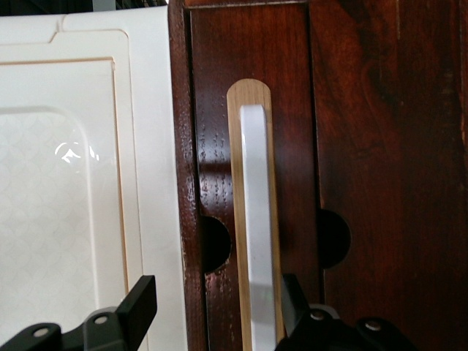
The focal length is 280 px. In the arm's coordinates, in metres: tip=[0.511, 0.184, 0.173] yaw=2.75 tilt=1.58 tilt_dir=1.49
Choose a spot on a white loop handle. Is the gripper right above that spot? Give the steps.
White loop handle: pixel (259, 219)
Going straight down, the gripper lands at: (254, 268)
Error right in the picture ≈ -0.027 m
Error up in the picture ≈ -0.010 m (as if seen from straight overhead; perspective puts the point's pixel above the landing spot)
Picture right, in the arm's axes = (cos(yaw), sin(yaw)) = (cos(2.75), sin(2.75)) = (-0.924, 0.382)
Picture up, in the arm's axes = (-sin(yaw), cos(yaw)) = (-0.382, -0.924)
Move = error right * picture right + error up * picture up = -0.027 * (-0.924, 0.382) + (-0.010) * (-0.382, -0.924) = (0.029, -0.001) m
Target = tip + move = (0.511, 0.184) + (0.029, -0.001) = (0.540, 0.183) m
Distance to move = sqrt(0.029^2 + (-0.001)^2) = 0.029 m
Lined up (within 0.02 m)? 0.029 >= 0.02, so no
